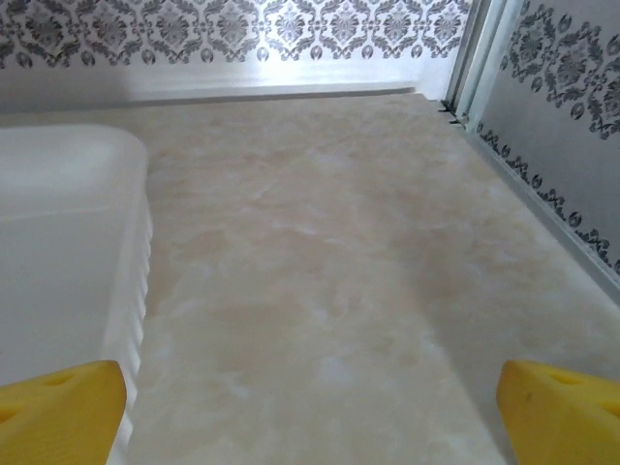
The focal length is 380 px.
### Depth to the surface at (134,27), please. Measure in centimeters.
about 37.6 centimeters

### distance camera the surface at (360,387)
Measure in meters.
about 0.193 meters

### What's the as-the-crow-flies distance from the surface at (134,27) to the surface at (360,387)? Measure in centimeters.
about 39.4 centimeters

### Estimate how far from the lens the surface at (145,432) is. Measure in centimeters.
about 17.3 centimeters

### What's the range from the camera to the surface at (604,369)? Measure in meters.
about 0.205 meters

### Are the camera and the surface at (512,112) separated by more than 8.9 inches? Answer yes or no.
yes

